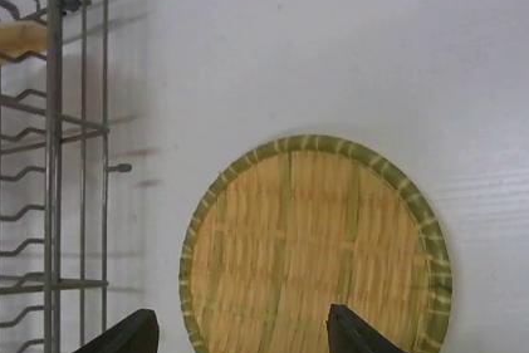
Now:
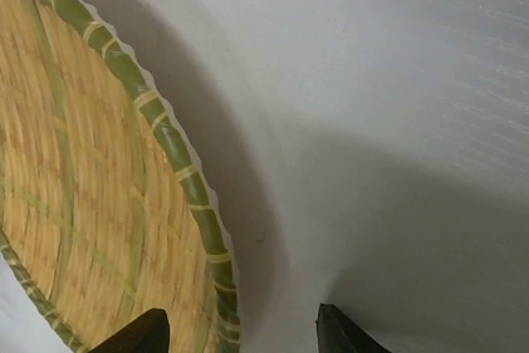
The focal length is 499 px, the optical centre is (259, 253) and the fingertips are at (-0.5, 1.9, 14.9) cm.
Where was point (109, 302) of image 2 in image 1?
out of view
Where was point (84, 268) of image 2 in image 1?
[286, 344]
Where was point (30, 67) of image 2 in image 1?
[266, 202]
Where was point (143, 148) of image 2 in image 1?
[360, 203]
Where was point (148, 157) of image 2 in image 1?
[363, 207]
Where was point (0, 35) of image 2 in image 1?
[248, 191]
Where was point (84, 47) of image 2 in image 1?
[325, 161]
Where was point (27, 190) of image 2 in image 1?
[234, 303]
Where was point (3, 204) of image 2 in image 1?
[209, 324]
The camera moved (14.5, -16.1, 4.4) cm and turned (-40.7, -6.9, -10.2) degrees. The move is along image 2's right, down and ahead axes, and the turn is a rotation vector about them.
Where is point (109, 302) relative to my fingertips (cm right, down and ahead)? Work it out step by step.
Same point in image 1: out of view, so can't triangulate
Depth by eye: about 22.6 cm
Right of the camera = (x - centre x) * depth / focal length = (109 - 259) * 22.6 / 499 = -6.8 cm
Down from the camera = (y - centre y) * depth / focal length = (302 - 253) * 22.6 / 499 = 2.2 cm
From the fingertips = (right, down, depth) - fingertips = (-6.8, 2.2, 22.6) - (-0.5, 1.9, 14.9) = (-6.3, 0.3, 7.7) cm
Between the fingers? no
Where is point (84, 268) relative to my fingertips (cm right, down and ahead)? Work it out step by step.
Same point in image 1: (286, 344)
Lens distortion: small
With the camera's turn undone = (286, 344) rotated by (40.7, 6.9, 10.2) degrees = (374, -28)
Parallax in y = -28 - 268 = -296 px
Pixels from centre = -28 - 253 = -281 px
Depth = (focal length * move down - pixels from centre * move ahead) / parallax = (499 * (-16.1) - (-281) * 4.4) / (-296) = (-8033.9 - (-1236.4)) / (-296) = -6797.5 / (-296) = 23.0 cm
Right of the camera = (x - centre x) * depth / focal length = (84 - 259) * 23.0 / 499 = -8.1 cm
Down from the camera = (y - centre y) * depth / focal length = (268 - 253) * 23.0 / 499 = 0.7 cm
From the fingertips = (right, down, depth) - fingertips = (-8.1, 0.7, 23.0) - (-0.5, 1.9, 14.9) = (-7.6, -1.2, 8.1) cm
Between the fingers? no
